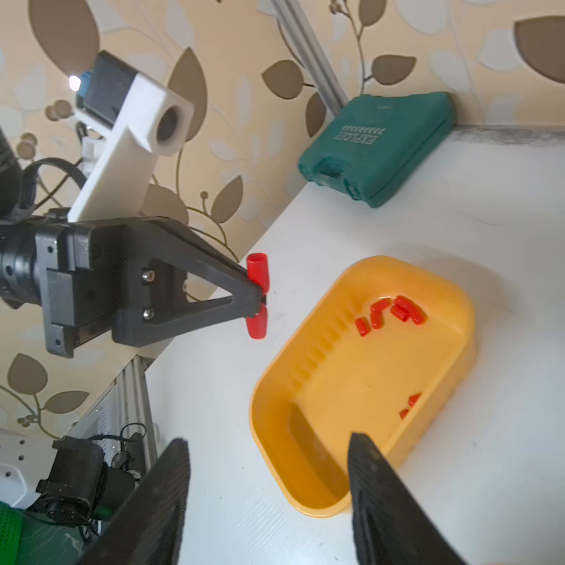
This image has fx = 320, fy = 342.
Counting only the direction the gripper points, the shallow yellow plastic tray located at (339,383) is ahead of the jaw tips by 23.2 cm.
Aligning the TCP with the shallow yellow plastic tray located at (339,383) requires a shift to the right.
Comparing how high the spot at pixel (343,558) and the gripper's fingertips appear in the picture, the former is lower.
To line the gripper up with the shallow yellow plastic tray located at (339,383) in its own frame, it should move 9.1 cm right and 19.5 cm down.
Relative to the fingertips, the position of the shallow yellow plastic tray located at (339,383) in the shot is higher.
